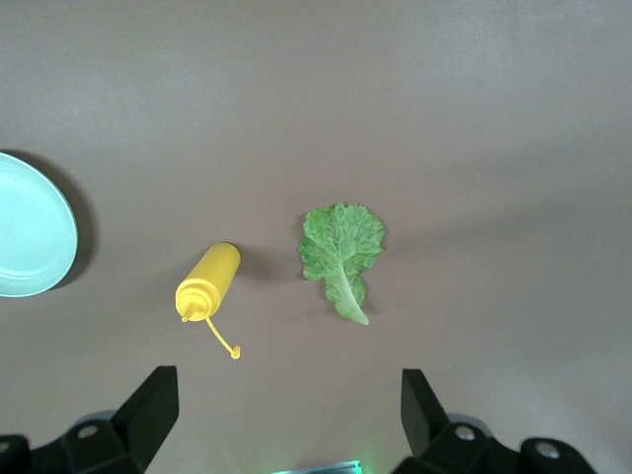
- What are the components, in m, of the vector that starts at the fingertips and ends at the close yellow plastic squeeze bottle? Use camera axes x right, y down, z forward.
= (-0.106, -0.005, 0.217)
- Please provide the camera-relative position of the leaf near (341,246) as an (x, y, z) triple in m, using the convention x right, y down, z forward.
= (0.030, 0.010, 0.513)
